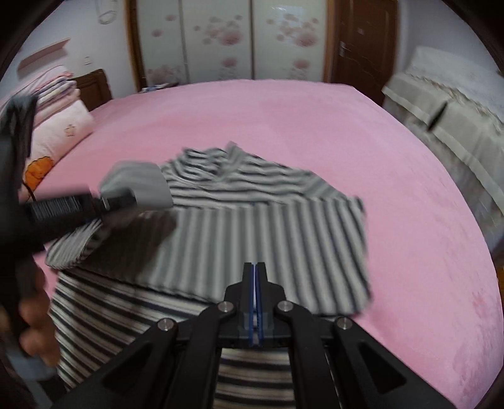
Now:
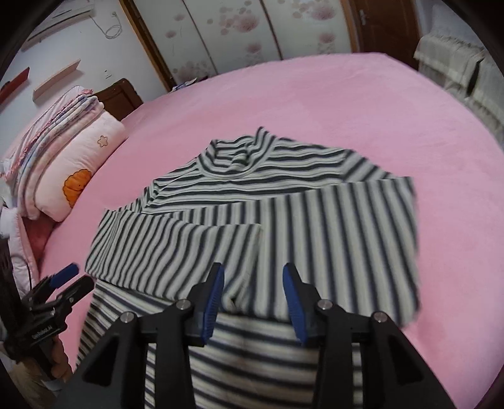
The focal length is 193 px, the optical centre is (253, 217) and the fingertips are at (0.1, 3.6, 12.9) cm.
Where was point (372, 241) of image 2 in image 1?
[328, 248]
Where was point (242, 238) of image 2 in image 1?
[215, 239]
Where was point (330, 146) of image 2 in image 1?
[294, 167]
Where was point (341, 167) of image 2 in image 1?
[302, 186]
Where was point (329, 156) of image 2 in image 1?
[293, 176]
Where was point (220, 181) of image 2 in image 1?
[192, 188]
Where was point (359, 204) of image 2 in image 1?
[317, 218]
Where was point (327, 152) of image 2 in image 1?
[290, 172]
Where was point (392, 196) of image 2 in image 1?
[345, 213]
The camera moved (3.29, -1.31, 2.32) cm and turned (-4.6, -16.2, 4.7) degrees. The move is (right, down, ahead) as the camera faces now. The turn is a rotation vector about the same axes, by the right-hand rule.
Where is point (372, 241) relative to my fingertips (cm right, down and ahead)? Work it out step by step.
Match in image 1: (328, 248)
Lens distortion: too large to triangulate
Depth ≈ 16.4 cm
Right of the camera ≈ 11.8 cm
Down from the camera ≈ 2.4 cm
Offset = (right, down, depth) − fingertips = (11.8, 2.4, 16.4) − (0.1, 3.6, 12.9) = (11.7, -1.2, 3.5) cm
Between the fingers? no
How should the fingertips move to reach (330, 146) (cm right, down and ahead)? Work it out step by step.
Match in image 1: (294, 167)
Lens distortion: too large to triangulate
Depth ≈ 26.5 cm
Right of the camera ≈ 12.0 cm
Down from the camera ≈ -10.9 cm
Offset = (right, down, depth) − fingertips = (12.0, -10.9, 26.5) − (0.1, 3.6, 12.9) = (11.9, -14.5, 13.6) cm
Between the fingers? no
